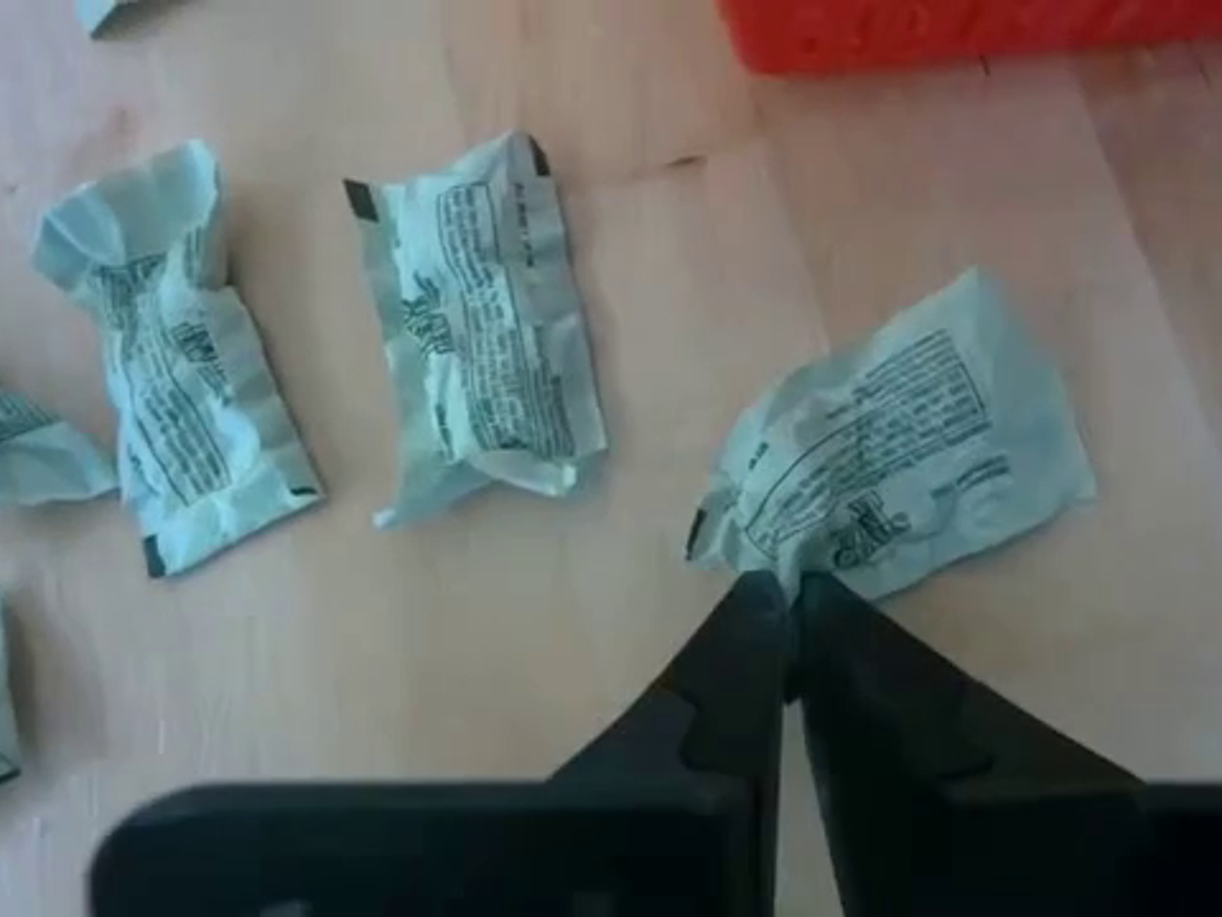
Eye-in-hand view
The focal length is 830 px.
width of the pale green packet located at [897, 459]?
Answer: It's about 3.2 centimetres across.
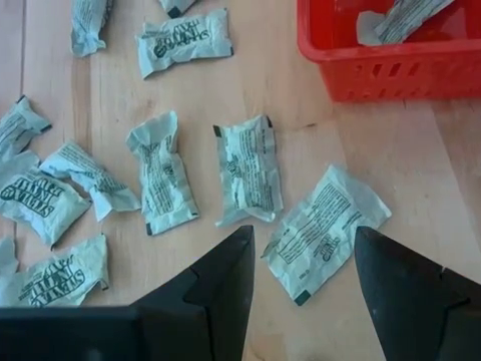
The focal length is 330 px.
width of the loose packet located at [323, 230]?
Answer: It's about 3.3 centimetres across.
